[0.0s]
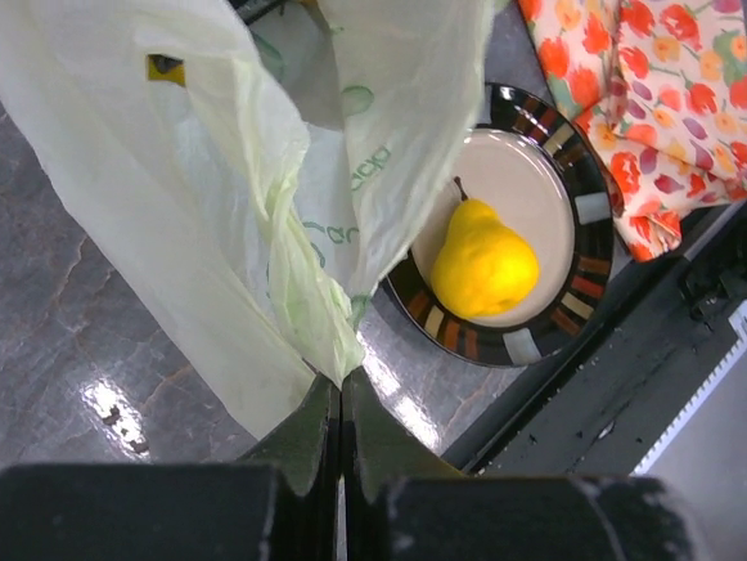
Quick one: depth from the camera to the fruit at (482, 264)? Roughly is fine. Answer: 337 mm
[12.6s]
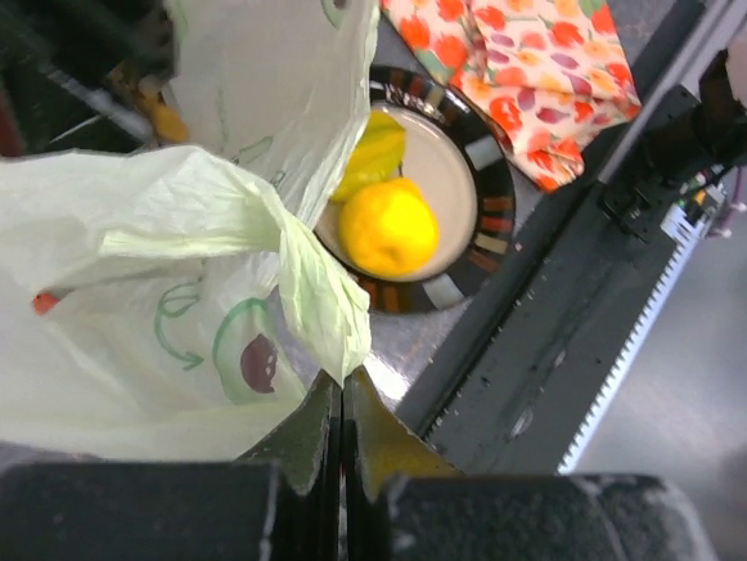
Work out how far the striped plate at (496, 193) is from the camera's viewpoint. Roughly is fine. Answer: 447 mm
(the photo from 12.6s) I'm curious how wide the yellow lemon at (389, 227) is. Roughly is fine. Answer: 73 mm
